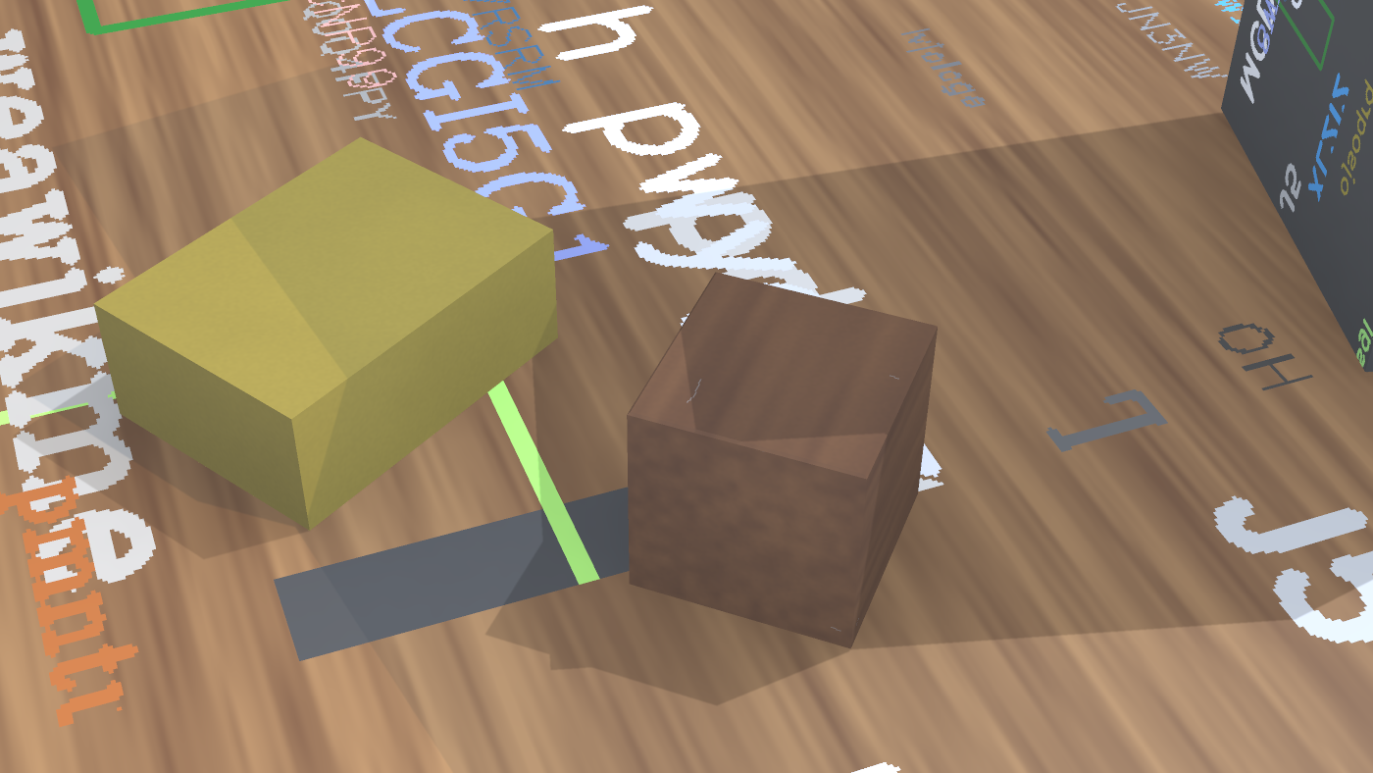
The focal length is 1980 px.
1. Estimate the distance from the camera to the block at <330, 327>. (in inches) Roughly is fine. Answer in a sentence.
That's 11 inches.
2. Which of these is closer to the viewer: the point at <903, 379> or the point at <1328, 98>? Answer in a sentence.
The point at <903, 379> is nearer.
3. What is the depth value of the cube at <778, 456>? (in inches) Roughly is fine. Tell me briefly.
9 inches, roughly.
4. Is the point at <620, 440> at less than 20 inches from the camera? Reply YES or NO.
YES
5. Is the point at <600, 748> nearer the camera than the point at <1286, 24>, or is it the reverse? Tell me briefly.
The point at <600, 748>.
